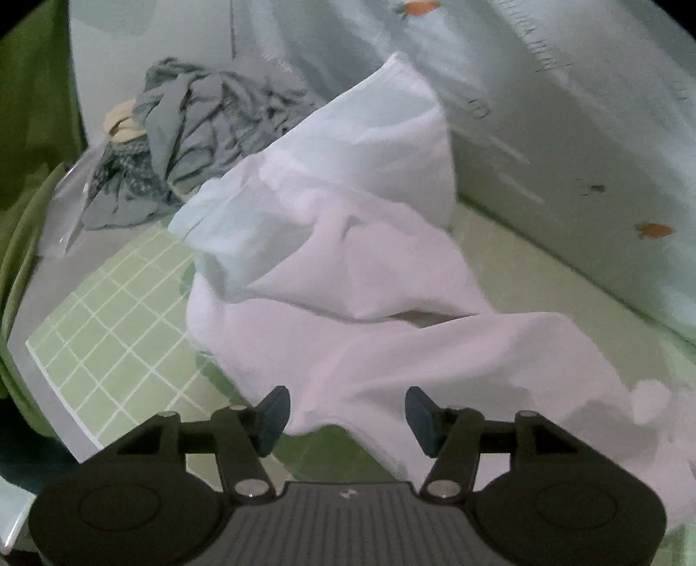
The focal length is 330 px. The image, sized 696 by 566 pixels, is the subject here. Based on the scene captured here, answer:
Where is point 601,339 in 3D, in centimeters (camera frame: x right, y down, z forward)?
(37.1, 3.5, 36.9)

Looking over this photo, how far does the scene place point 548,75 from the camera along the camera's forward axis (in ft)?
0.914

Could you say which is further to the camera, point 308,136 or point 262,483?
point 308,136

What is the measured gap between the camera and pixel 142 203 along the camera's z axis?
14.86 inches

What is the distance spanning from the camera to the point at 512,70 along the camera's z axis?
0.306 metres

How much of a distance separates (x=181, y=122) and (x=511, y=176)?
47.8 centimetres

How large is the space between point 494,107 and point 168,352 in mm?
519

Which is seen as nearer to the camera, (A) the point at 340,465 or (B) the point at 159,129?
(A) the point at 340,465

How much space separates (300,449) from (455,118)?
1.614 feet

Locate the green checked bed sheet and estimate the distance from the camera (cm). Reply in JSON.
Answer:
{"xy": [108, 343], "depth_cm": 26.5}

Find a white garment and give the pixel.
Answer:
[348, 278]

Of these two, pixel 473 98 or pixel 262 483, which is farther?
pixel 473 98

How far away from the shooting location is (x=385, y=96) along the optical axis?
1.100 ft

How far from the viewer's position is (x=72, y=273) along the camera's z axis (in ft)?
1.021

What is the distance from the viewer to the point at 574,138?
32.1cm

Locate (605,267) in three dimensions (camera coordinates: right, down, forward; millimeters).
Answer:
(447, -84, 430)

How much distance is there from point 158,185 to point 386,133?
0.317 meters

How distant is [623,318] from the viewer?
16.26 inches

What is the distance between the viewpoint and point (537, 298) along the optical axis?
394 mm
